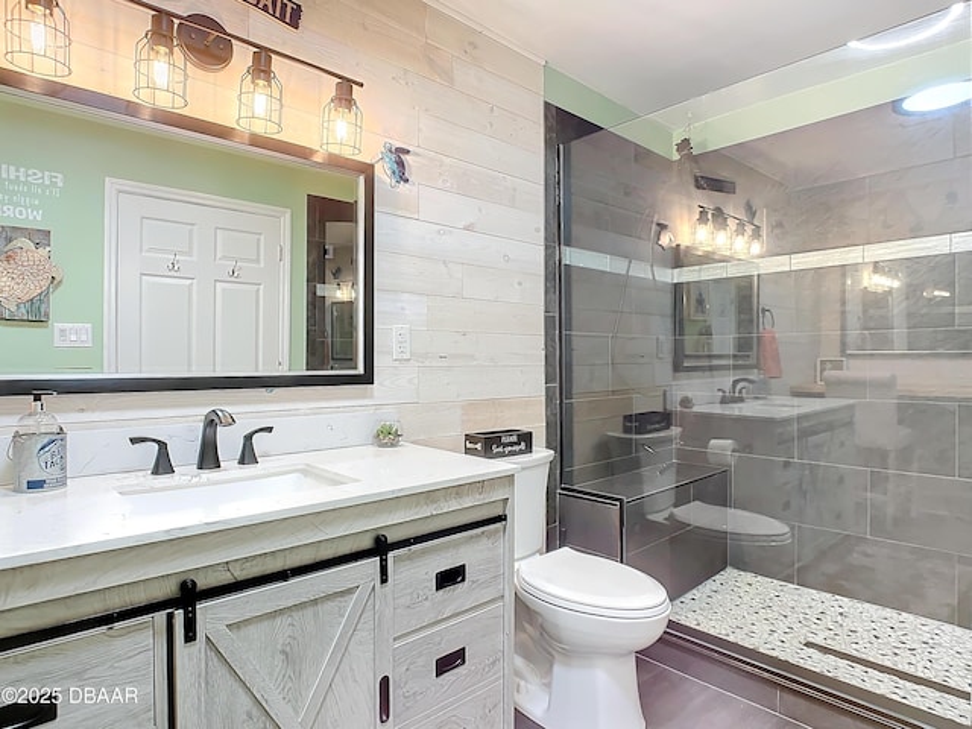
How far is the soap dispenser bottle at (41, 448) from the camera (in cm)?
117.0
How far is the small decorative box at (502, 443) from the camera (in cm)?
196.6
